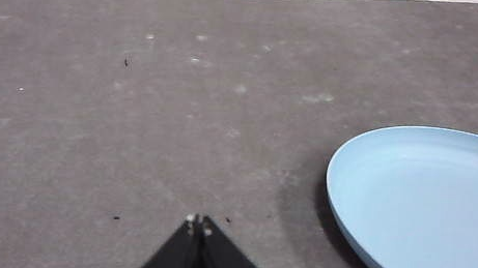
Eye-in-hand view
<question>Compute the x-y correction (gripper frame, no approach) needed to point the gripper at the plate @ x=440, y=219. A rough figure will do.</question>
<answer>Move 16 centimetres to the right and 9 centimetres down.</answer>
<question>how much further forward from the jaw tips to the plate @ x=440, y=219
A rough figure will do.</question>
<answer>About 16 centimetres, forward only.</answer>
